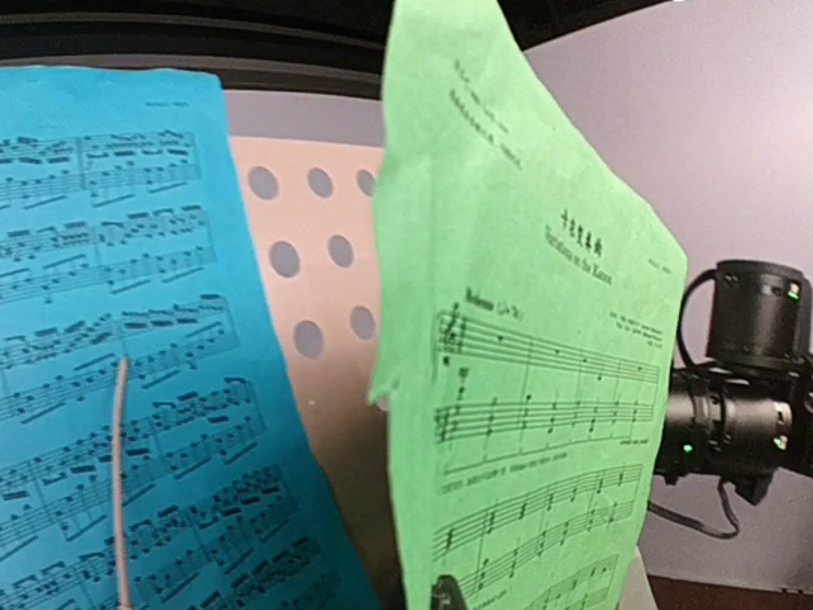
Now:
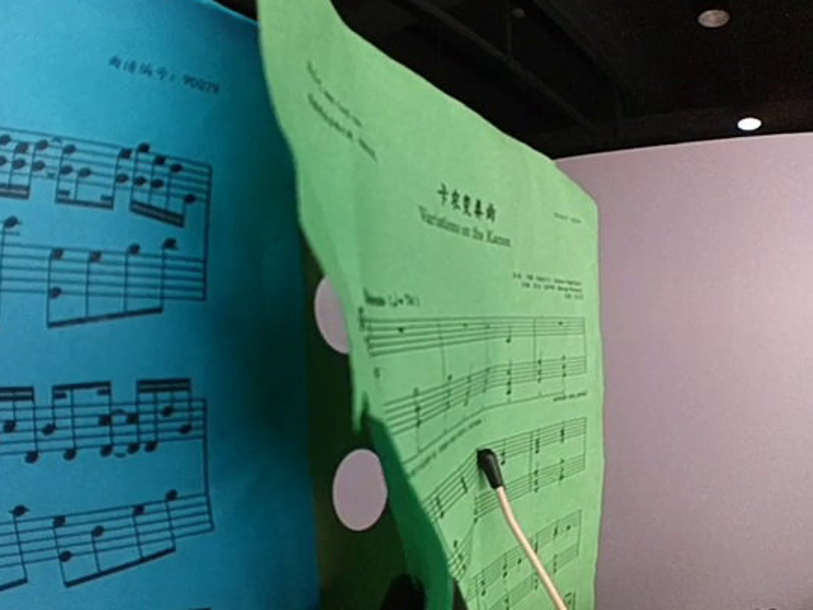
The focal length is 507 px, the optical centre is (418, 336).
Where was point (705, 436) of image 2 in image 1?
hidden
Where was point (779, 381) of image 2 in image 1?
[697, 214]
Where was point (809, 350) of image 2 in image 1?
[717, 181]
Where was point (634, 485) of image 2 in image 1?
hidden
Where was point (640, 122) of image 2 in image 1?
[579, 17]
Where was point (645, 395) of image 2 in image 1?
hidden
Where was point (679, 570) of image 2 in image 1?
hidden
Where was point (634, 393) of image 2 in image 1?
hidden
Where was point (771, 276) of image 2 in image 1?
[670, 126]
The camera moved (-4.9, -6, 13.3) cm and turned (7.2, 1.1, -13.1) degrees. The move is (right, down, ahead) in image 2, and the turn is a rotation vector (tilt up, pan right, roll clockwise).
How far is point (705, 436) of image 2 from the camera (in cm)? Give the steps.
Match in image 1: hidden, so can't triangulate
Depth ~ 61.3 cm
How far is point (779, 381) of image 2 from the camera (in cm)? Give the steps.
Match in image 1: (697, 214)
Lens distortion: too large to triangulate
Depth ~ 54.4 cm
